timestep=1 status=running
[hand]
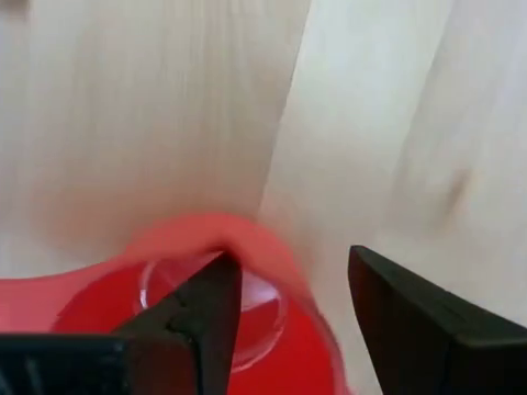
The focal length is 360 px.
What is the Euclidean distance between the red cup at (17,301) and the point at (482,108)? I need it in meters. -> approximately 0.20 metres
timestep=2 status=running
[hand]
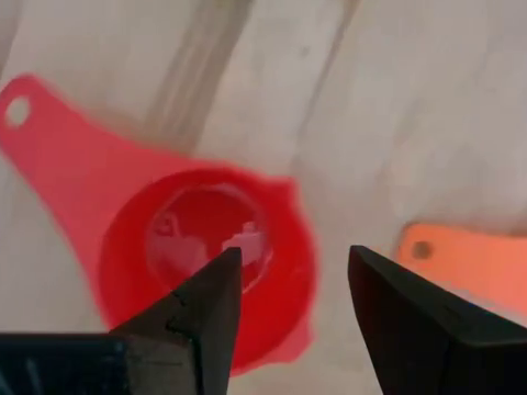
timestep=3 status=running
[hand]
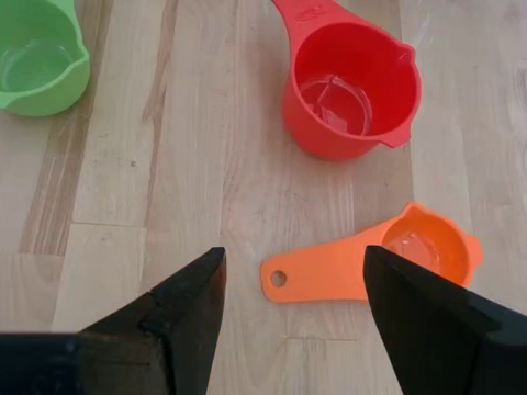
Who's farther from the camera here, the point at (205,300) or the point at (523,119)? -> the point at (523,119)
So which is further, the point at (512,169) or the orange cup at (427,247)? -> the point at (512,169)
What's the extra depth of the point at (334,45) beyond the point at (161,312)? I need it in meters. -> approximately 0.18 metres
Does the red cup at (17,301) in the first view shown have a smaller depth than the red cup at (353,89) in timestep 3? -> yes
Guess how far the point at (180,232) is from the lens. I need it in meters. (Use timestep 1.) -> approximately 0.14 metres
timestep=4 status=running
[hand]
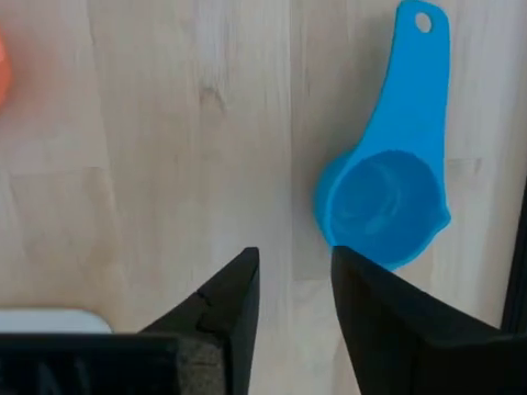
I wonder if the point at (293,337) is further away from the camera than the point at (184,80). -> yes
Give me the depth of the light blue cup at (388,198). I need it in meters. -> approximately 0.19 metres
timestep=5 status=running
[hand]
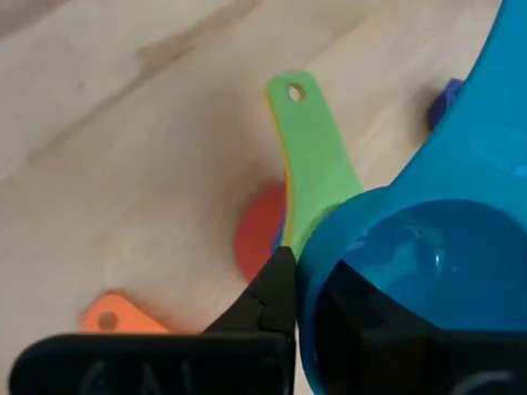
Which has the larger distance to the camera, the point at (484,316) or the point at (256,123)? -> the point at (256,123)
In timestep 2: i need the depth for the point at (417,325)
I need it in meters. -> approximately 0.07 metres
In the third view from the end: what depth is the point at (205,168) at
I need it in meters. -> approximately 0.24 metres
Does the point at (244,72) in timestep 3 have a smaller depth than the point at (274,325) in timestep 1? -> no
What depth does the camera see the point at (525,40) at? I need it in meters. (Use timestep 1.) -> approximately 0.13 metres
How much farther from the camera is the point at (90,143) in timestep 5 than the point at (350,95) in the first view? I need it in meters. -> 0.05 metres
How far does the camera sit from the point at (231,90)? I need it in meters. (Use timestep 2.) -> approximately 0.18 metres
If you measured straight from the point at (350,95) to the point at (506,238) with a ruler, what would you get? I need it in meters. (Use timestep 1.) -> approximately 0.09 metres
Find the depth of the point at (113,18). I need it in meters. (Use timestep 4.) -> approximately 0.16 metres
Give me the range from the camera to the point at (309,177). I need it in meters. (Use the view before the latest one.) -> approximately 0.20 metres
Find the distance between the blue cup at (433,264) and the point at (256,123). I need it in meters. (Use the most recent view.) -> approximately 0.14 metres
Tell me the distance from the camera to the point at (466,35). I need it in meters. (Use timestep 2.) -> approximately 0.19 metres
